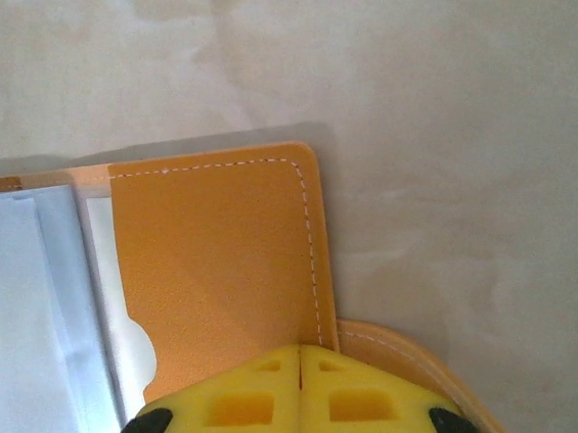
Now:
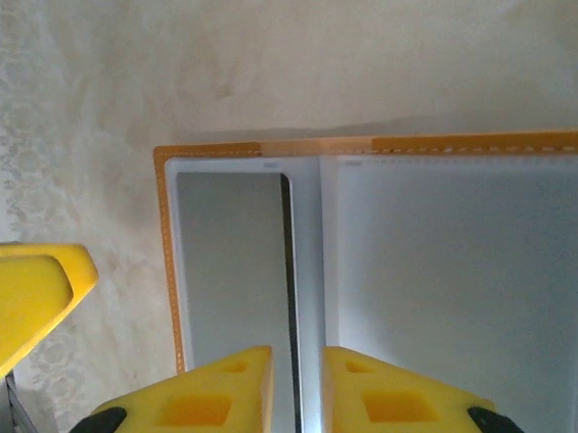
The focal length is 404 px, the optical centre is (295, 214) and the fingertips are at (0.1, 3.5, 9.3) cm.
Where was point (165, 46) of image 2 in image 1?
out of view
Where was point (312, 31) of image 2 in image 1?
[51, 67]
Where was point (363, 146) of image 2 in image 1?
[104, 173]
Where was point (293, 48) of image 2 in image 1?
[37, 83]
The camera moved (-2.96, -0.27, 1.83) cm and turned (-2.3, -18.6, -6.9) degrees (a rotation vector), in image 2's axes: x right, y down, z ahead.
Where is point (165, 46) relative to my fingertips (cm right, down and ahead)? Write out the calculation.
Same point in image 1: out of view, so can't triangulate
Depth ≈ 16.3 cm
Right of the camera = (x - centre x) × depth / focal length = (165 - 295) × 16.3 / 404 = -5.2 cm
Down from the camera = (y - centre y) × depth / focal length = (46 - 214) × 16.3 / 404 = -6.8 cm
Offset = (right, down, depth) - fingertips = (-5.2, -6.8, 16.3) - (0.1, 3.5, 9.3) = (-5.3, -10.3, 7.0) cm
Between the fingers? no
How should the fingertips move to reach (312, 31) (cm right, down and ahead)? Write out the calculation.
Same point in image 1: (51, 67)
Lens distortion: small
Without the rotation = (51, 67) rotated by (2.3, 18.6, 6.9) degrees = (220, 49)
Parallax in x = 220 - 312 = -92 px
Pixels from centre = 220 - 295 = -75 px
Depth = (focal length × move right - pixels from centre × move ahead) / parallax = (404 × (-2.96) - (-75) × 1.83) / (-92) = (-1195.84 - (-137.25)) / (-92) = -1058.59 / (-92) = 11.5 cm
Right of the camera = (x - centre x) × depth / focal length = (312 - 295) × 11.5 / 404 = 0.5 cm
Down from the camera = (y - centre y) × depth / focal length = (31 - 214) × 11.5 / 404 = -5.2 cm
Offset = (right, down, depth) - fingertips = (0.5, -5.2, 11.5) - (0.1, 3.5, 9.3) = (0.4, -8.7, 2.2) cm
Between the fingers? no
